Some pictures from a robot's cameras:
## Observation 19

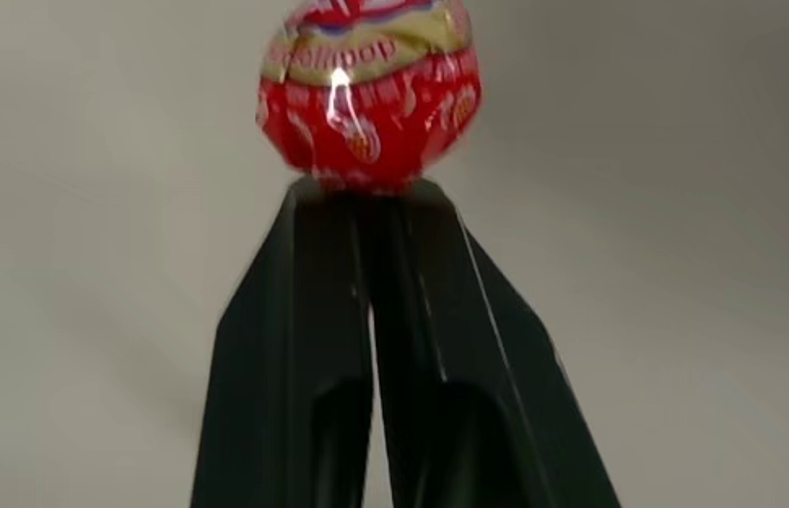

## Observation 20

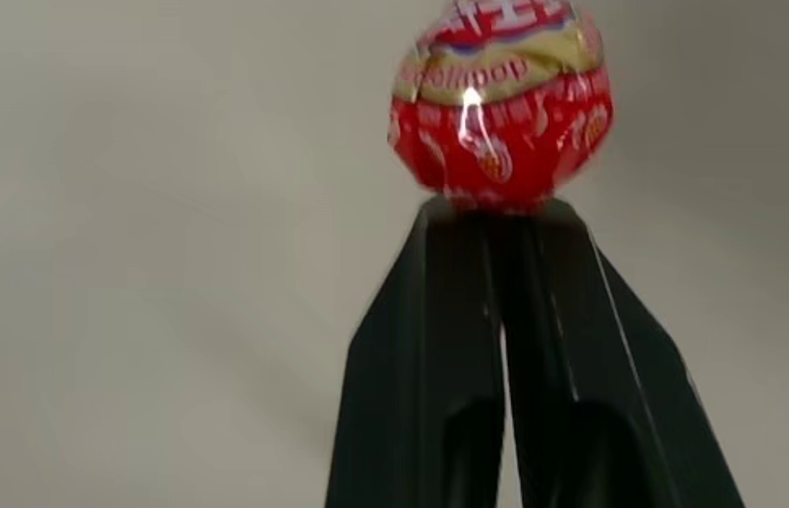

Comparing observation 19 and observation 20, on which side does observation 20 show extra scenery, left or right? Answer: left
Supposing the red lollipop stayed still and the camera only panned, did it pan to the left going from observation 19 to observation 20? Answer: yes
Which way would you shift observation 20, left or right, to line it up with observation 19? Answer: left
